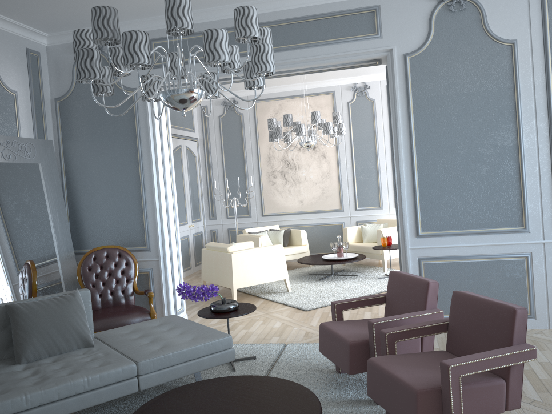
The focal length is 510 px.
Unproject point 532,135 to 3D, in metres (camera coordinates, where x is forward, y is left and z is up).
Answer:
(3.76, -1.91, 0.54)

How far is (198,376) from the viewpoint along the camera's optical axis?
318cm

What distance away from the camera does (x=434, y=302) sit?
9.57 feet

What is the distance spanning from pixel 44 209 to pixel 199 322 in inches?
67.1

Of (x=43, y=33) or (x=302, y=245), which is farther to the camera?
(x=302, y=245)

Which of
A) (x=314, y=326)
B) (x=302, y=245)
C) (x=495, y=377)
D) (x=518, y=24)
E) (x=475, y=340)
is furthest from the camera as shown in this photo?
(x=302, y=245)

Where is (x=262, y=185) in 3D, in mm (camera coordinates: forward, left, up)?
(7998, 221, 344)

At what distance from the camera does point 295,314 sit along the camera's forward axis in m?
4.80

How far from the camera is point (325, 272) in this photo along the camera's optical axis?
22.2 feet

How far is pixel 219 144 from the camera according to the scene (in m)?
8.11

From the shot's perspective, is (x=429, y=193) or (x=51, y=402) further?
(x=429, y=193)

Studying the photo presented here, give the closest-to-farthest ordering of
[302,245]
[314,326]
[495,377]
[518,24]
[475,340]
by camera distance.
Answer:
1. [495,377]
2. [475,340]
3. [518,24]
4. [314,326]
5. [302,245]

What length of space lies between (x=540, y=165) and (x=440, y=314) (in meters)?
1.66

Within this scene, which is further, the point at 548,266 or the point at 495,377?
the point at 548,266

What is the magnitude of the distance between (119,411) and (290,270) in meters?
4.37

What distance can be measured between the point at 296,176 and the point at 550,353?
4.97 m

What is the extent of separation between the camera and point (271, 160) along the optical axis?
7939mm

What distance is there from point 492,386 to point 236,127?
6378 mm

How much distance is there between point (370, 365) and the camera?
2.48 metres

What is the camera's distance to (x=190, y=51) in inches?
98.6

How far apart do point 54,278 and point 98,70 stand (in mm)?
2548

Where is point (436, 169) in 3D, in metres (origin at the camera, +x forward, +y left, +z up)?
(3.92, -1.25, 0.29)

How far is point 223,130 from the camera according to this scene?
808cm
